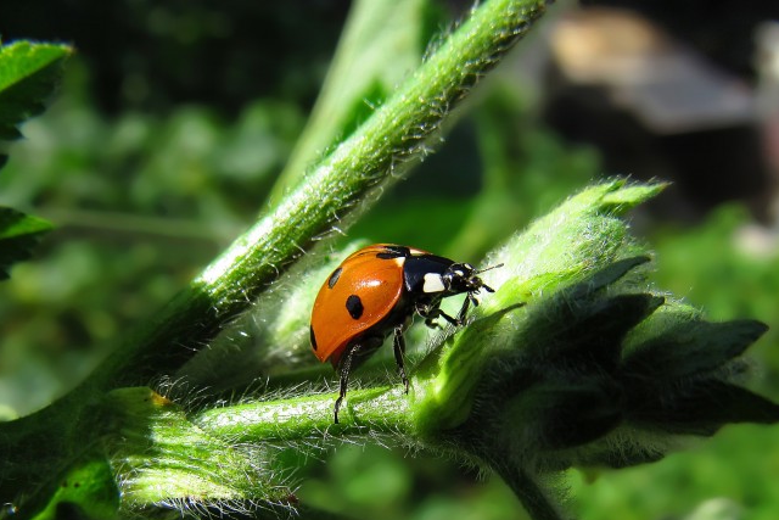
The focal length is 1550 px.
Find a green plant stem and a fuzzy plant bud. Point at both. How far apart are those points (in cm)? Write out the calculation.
Green plant stem: at (308, 417), depth ≈ 7.2 cm
Fuzzy plant bud: at (586, 352), depth ≈ 7.2 cm
Gap across the image ≈ 1.3 cm
Depth gap = 7.2 - 7.2 = 0.0 cm
Distance = √(gap across the image² + depth gap²) = √(1.3² + 0.0²) = 1.3 cm
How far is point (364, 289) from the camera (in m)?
0.087
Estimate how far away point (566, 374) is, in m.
0.071
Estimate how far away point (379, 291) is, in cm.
8.8
